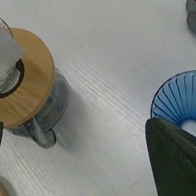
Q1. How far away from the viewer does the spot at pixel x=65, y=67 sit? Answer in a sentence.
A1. The camera is separated from the spot at pixel x=65, y=67 by 42.1cm.

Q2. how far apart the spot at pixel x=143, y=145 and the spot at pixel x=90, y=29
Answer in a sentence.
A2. The distance of the spot at pixel x=143, y=145 from the spot at pixel x=90, y=29 is about 18.9cm.

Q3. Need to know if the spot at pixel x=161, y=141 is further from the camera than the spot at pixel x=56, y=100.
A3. no

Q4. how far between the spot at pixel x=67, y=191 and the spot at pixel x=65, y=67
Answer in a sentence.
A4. As the crow flies, the spot at pixel x=67, y=191 to the spot at pixel x=65, y=67 is 17.4cm.

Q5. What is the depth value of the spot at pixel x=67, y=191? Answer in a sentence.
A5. The photo places the spot at pixel x=67, y=191 at a depth of 36.9cm.

